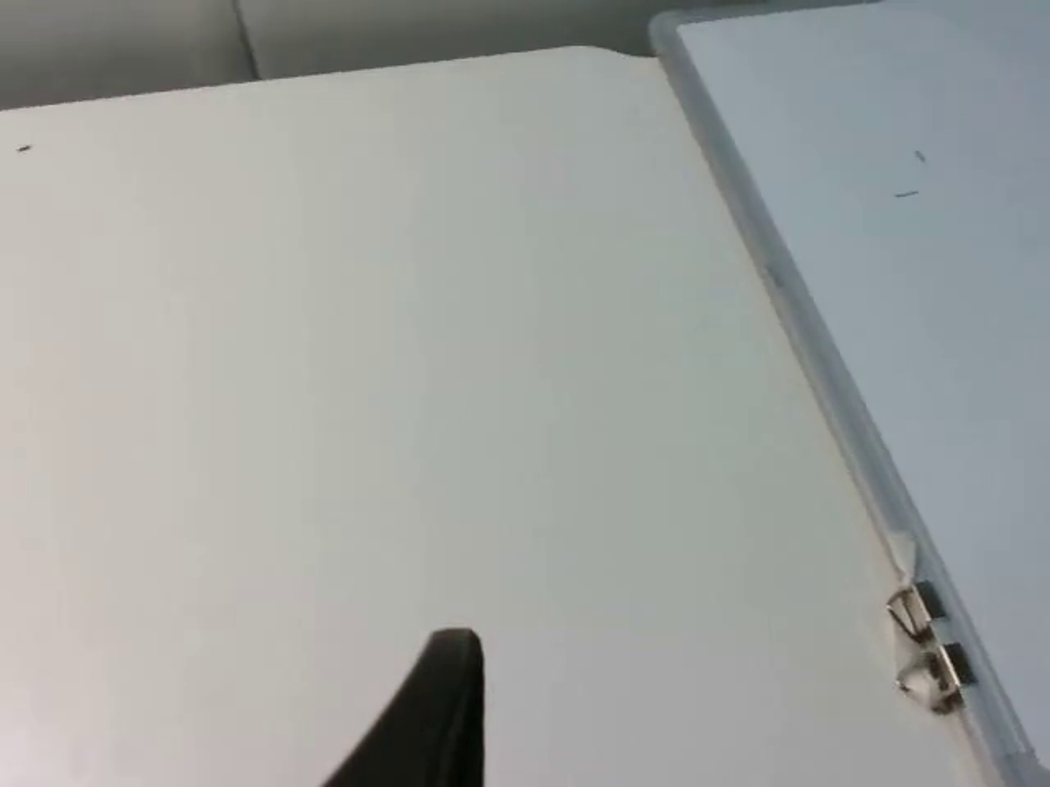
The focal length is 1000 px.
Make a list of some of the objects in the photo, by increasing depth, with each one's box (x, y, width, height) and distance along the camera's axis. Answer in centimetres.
1. metal binder clip: [896, 643, 79, 72]; 41.5 cm
2. metal binder clip: [886, 580, 61, 64]; 43.5 cm
3. whiteboard: [0, 49, 966, 738]; 53.9 cm
4. whiteboard: [679, 0, 371, 754]; 64.5 cm

